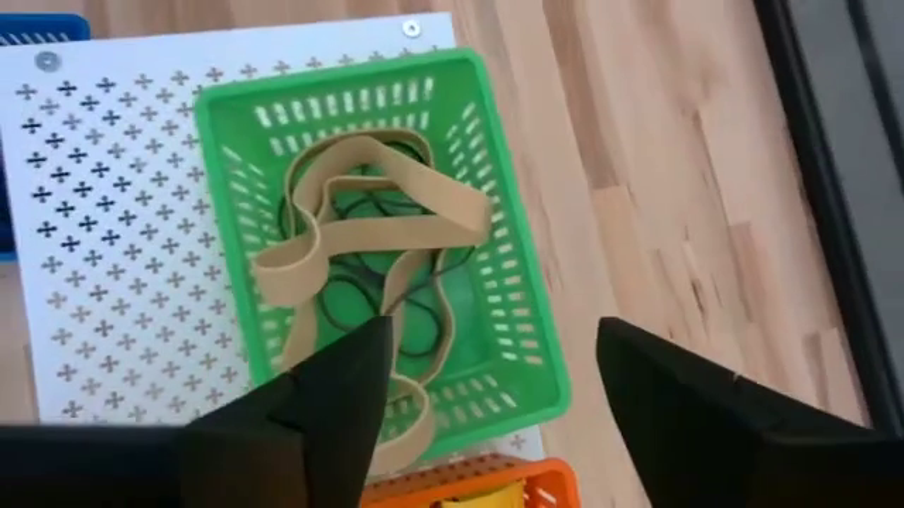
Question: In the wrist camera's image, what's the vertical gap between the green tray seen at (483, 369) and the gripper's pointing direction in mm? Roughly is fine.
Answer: Down: 77 millimeters

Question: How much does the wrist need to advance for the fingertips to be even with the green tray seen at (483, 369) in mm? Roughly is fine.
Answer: 99 millimeters

